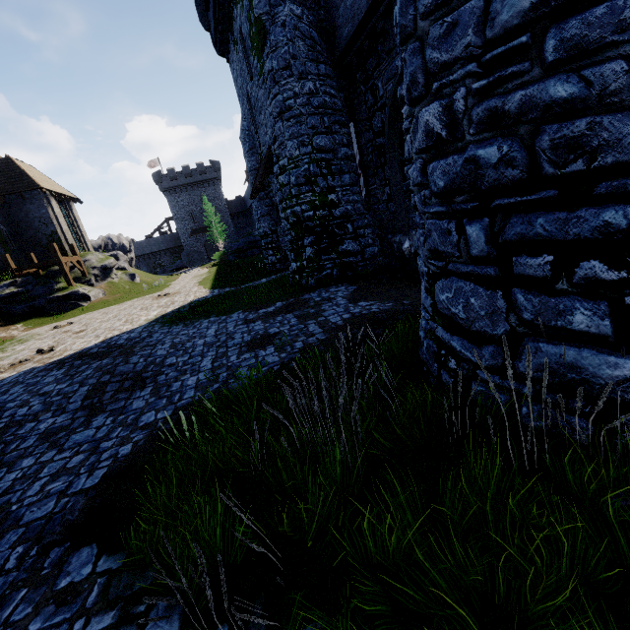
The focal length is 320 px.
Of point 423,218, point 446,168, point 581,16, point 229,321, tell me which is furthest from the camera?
point 229,321

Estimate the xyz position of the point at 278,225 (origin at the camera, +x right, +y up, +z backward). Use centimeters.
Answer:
(-235, 567, -2005)

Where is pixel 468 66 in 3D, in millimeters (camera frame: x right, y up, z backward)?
(1403, 2278, -2887)

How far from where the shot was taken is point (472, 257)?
11.2ft

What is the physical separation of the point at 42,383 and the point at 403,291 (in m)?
10.3

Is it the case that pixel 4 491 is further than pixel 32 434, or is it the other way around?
pixel 32 434

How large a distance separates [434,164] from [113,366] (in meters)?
8.59

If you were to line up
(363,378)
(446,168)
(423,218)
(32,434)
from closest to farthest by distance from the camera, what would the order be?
1. (446,168)
2. (423,218)
3. (363,378)
4. (32,434)

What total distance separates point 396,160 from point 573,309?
10672mm

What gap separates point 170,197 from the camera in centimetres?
5700

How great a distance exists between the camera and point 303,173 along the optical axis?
12328 millimetres

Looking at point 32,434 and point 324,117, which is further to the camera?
point 324,117

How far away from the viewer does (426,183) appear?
379 centimetres

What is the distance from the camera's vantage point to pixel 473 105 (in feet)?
9.78

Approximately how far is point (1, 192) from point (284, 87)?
89.5 ft

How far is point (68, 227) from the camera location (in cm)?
2905

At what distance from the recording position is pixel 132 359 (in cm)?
849

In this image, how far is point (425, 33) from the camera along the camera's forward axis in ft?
10.7

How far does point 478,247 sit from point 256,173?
737 inches

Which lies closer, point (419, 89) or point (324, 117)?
point (419, 89)

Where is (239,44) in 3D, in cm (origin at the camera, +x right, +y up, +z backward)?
(-375, 1347, -1570)

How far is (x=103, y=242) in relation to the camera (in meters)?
34.5

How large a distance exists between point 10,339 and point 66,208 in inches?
723
